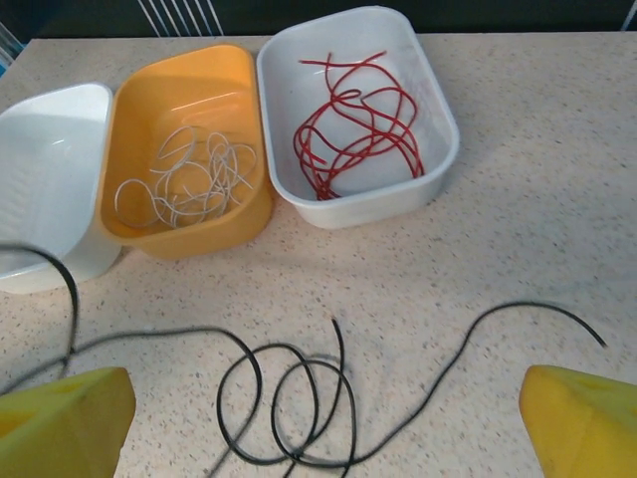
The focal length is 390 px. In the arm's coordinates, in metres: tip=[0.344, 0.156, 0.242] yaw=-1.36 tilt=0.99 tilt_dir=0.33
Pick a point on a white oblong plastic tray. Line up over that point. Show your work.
White oblong plastic tray: at (361, 32)
Spot straight below the gripper: (380, 438)
Gap right in the image ≈ 0.014 m (measured parallel to the ground, though from here the point appears left of the landing spot)
Gap up in the image ≈ 0.409 m
Image right, in the arm's axes = (cos(yaw), sin(yaw)) = (cos(-1.36), sin(-1.36)) = (0.209, -0.978)
Image up, in the arm's axes = (-sin(yaw), cos(yaw)) = (0.978, 0.209)
Move = gap right × image right + gap up × image up = 0.014 × (0.209, -0.978) + 0.409 × (0.978, 0.209) = (0.403, 0.072) m
Goal = tip + move = (0.344, 0.156) + (0.403, 0.072) = (0.747, 0.228) m
Distance to move = √(0.403² + 0.072²) = 0.409 m
Already lined up (within 0.02 m)? 0.409 ≥ 0.02, so no
